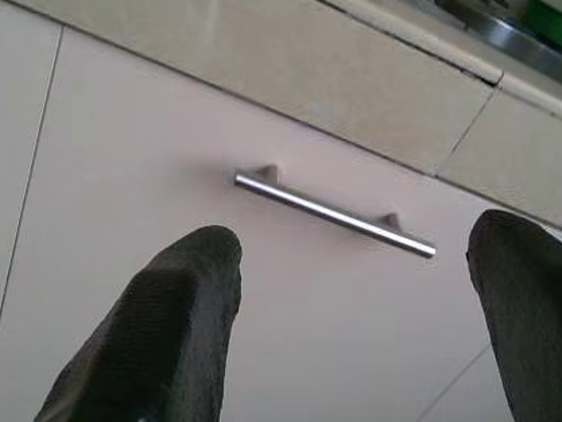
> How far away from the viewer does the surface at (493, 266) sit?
9.4cm.
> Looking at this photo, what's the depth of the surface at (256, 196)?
38.1cm.
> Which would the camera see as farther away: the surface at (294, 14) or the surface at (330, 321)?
The surface at (330, 321).
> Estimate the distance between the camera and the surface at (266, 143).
35.7cm.
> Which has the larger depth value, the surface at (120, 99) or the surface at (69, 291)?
The surface at (69, 291).
